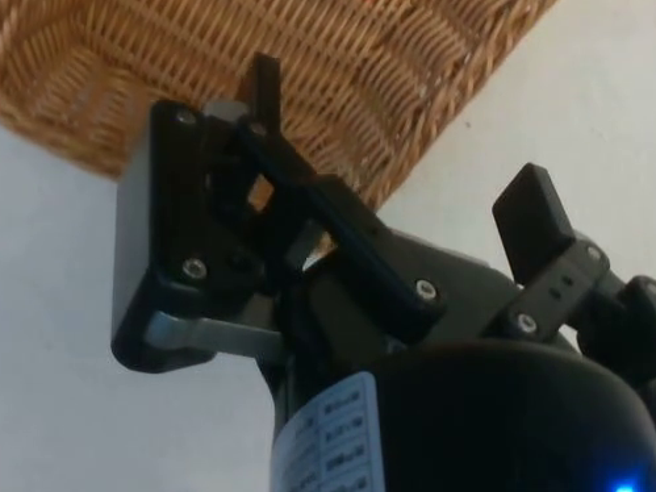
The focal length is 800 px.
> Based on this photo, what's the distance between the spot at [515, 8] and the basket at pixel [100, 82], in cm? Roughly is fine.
Around 19 cm
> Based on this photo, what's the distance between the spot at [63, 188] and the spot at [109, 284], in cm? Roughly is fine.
Around 7 cm
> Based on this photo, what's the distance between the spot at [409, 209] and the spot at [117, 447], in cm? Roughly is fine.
Around 27 cm
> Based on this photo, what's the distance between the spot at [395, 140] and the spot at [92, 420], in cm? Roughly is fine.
Around 31 cm
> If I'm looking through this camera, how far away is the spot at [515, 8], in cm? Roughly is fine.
Around 33 cm
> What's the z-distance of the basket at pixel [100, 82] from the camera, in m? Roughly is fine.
Around 0.37 m
